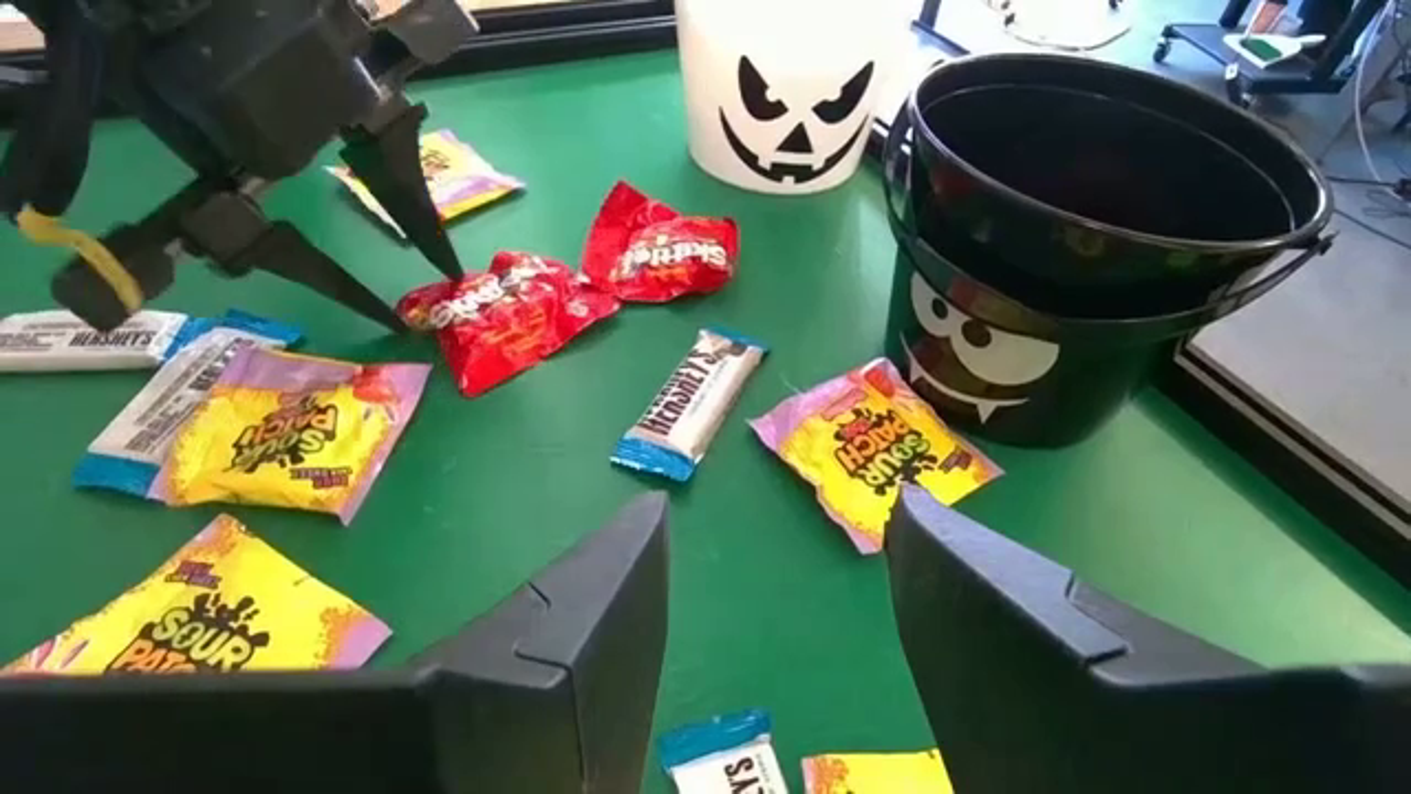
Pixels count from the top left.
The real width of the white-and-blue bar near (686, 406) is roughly 31 millimeters.
